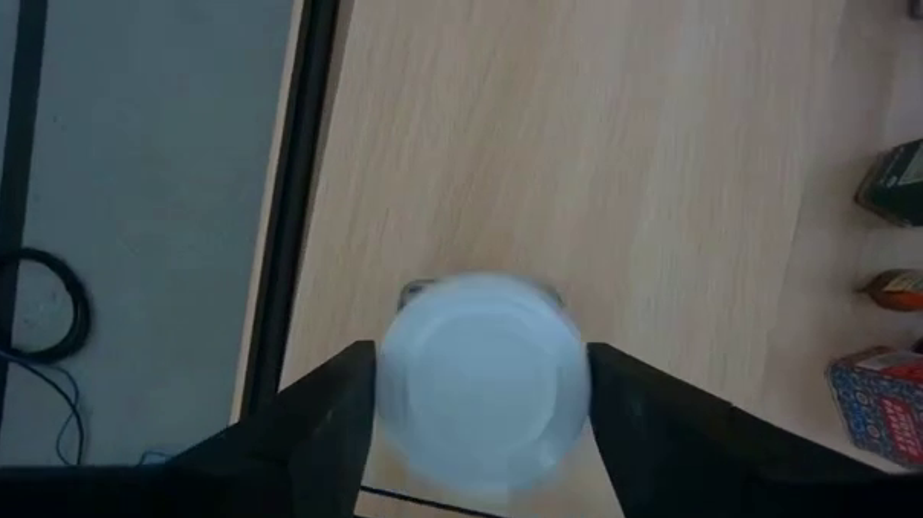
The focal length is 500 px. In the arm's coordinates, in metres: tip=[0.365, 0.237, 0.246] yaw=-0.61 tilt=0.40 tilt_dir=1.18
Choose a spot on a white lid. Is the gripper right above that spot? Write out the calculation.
White lid: pixel (483, 375)
Spot straight below the gripper: (483, 366)
Error right in the picture ≈ 0.000 m
Error up in the picture ≈ -0.001 m
Picture right, in the arm's axes = (cos(yaw), sin(yaw)) = (cos(-0.61), sin(-0.61)) = (0.820, -0.573)
Picture up, in the arm's axes = (-sin(yaw), cos(yaw)) = (0.573, 0.820)
Move = error right × picture right + error up × picture up = 0.000 × (0.820, -0.573) + (-0.001) × (0.573, 0.820) = (-0.001, -0.001) m
Target = tip + move = (0.365, 0.237) + (-0.001, -0.001) = (0.364, 0.236) m
Length of the move = √((-0.001)² + (-0.001)²) = 0.001 m
Lined up (within 0.02 m)? 0.001 < 0.02, so yes
